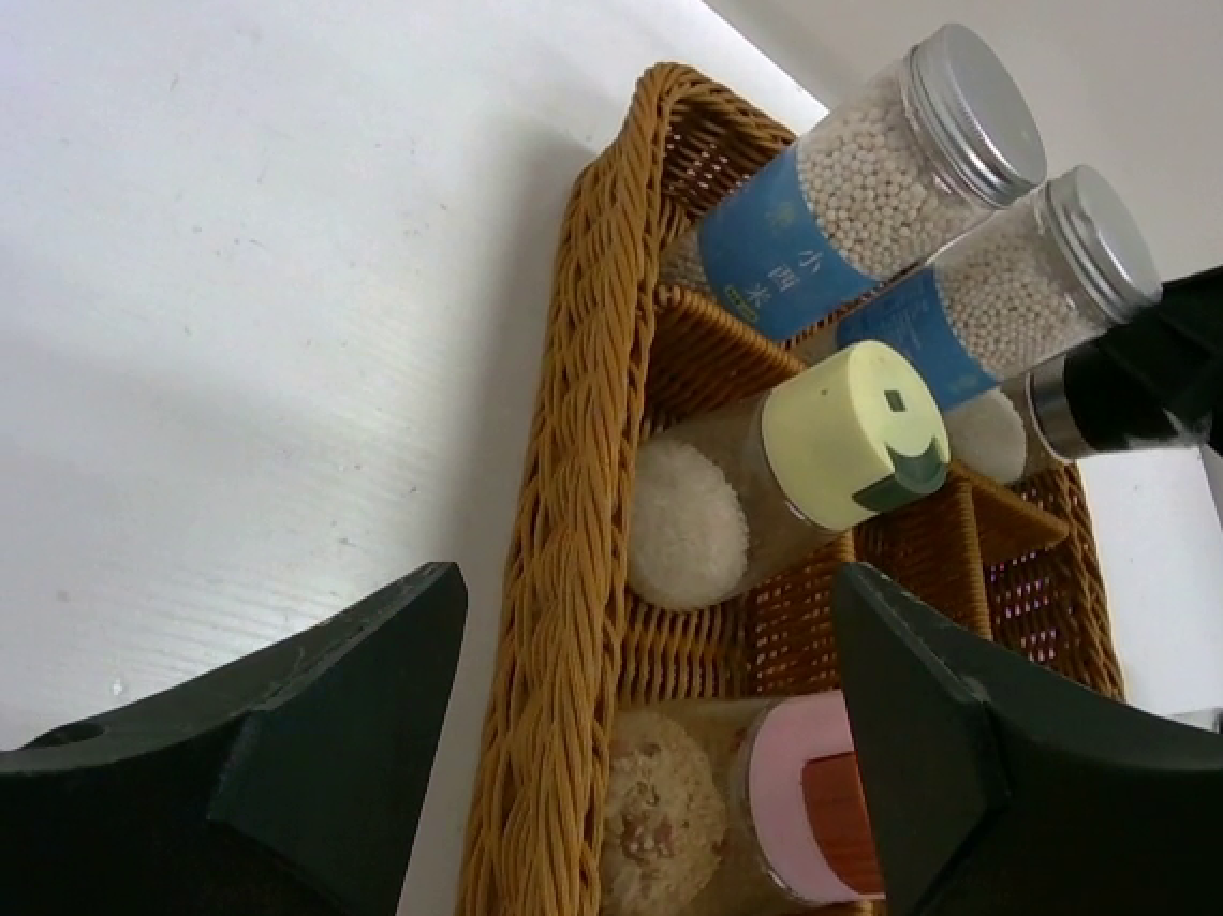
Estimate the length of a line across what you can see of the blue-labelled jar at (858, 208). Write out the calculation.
Actual size ≈ 5.6 cm
Endpoints: (805, 135), (904, 270)
Apparent size = √((904 − 805)² + (270 − 135)²) = 167 px
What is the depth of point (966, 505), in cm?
36.1
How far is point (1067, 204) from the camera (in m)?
0.281
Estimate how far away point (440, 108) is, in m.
0.324
